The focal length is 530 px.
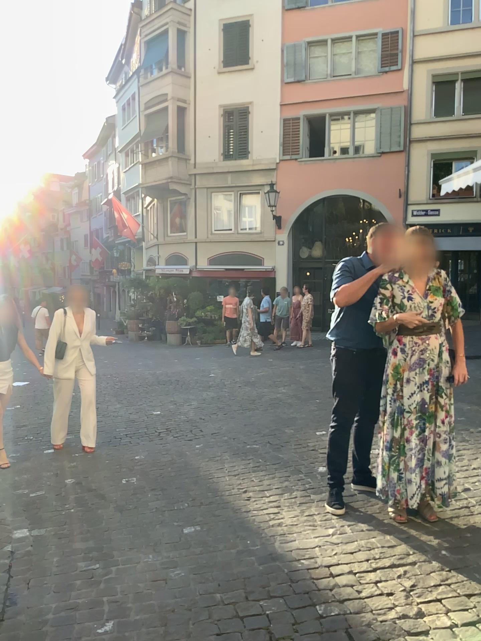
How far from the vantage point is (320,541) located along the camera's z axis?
2.98 meters

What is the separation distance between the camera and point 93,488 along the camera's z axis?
3977mm

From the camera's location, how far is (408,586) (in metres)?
2.49

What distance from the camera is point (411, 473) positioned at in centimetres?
321

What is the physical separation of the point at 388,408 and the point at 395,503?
1.88ft

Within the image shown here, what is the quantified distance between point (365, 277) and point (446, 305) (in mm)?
504

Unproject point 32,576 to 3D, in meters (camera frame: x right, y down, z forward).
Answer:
(-1.05, 1.33, 2.70)

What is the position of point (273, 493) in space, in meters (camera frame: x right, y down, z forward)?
(0.24, 1.26, 3.73)

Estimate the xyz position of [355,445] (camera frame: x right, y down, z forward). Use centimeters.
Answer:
(81, 92, 369)

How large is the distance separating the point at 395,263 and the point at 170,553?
6.99ft

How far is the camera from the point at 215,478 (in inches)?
161

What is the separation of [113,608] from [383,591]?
1.24 meters

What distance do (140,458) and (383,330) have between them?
2.54m

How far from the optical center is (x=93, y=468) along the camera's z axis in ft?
14.7

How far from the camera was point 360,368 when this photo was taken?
11.4 feet

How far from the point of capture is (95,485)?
403cm

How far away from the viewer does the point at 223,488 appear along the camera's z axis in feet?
12.7
